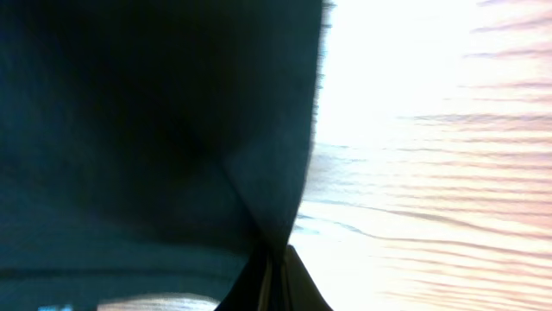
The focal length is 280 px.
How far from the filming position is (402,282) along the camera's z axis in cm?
13.6

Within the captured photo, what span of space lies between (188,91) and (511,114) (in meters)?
0.126

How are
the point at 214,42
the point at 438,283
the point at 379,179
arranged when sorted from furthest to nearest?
the point at 438,283
the point at 379,179
the point at 214,42

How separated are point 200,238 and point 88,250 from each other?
0.160 ft

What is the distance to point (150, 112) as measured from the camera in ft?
0.336

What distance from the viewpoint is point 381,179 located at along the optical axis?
4.58 inches

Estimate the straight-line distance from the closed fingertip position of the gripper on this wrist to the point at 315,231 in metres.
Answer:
0.033

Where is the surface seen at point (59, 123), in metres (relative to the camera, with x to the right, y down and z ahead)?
(-0.081, -0.012, 0.103)

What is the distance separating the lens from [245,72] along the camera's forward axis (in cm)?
9.8

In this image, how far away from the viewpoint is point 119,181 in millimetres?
110

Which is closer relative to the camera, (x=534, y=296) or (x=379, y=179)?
(x=379, y=179)

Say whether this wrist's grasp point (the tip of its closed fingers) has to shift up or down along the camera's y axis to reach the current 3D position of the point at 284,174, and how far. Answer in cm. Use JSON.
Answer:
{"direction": "up", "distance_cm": 2.6}

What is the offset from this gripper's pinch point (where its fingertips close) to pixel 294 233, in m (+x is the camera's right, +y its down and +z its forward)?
(0.008, 0.000, 0.027)

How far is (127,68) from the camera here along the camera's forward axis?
9.7cm

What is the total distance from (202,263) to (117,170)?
0.053 meters

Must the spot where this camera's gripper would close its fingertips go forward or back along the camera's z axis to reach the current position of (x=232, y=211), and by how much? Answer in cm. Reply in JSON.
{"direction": "forward", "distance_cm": 2.0}

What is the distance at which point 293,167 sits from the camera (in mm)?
110

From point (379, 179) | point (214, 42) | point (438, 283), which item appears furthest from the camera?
point (438, 283)

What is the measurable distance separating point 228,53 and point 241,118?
23 mm

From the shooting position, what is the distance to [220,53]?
0.315 feet

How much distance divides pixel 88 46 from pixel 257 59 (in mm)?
58

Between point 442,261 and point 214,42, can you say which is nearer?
point 214,42

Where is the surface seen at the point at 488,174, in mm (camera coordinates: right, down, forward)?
(91, 8, 119)

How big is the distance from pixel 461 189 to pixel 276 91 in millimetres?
91

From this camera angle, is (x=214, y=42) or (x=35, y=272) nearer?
(x=214, y=42)

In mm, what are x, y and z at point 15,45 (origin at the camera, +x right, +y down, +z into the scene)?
(-90, -38, 95)

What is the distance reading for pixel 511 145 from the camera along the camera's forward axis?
11.5cm
